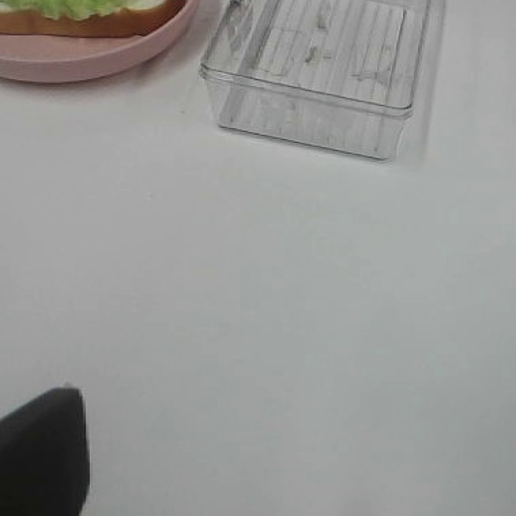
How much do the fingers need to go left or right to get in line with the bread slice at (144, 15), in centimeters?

13.1 cm to the left

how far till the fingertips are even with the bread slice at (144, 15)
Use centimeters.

about 40.2 cm

